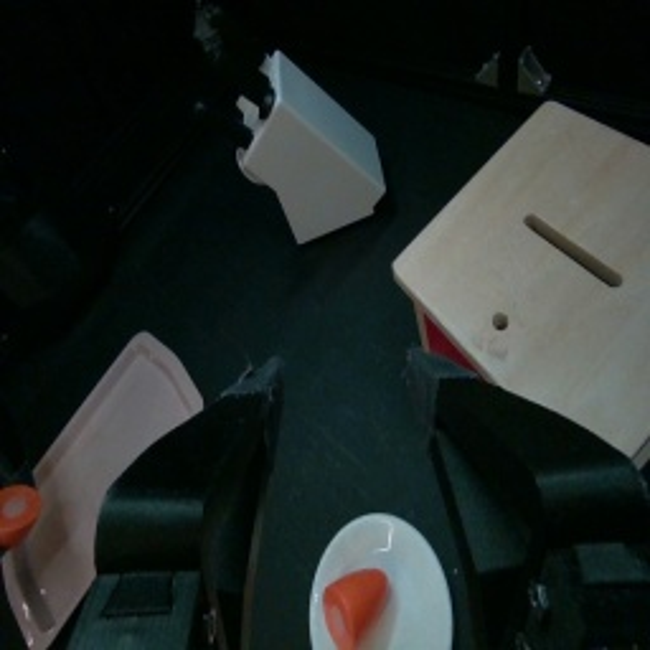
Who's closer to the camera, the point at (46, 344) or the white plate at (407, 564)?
The white plate at (407, 564).

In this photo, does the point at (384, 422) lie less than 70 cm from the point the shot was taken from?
Yes.

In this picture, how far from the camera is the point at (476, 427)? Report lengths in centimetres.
9.4 cm.

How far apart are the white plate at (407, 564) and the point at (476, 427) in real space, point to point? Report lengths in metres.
0.216 m.

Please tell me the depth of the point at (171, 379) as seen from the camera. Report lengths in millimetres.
451 mm.

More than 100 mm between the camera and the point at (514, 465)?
No.

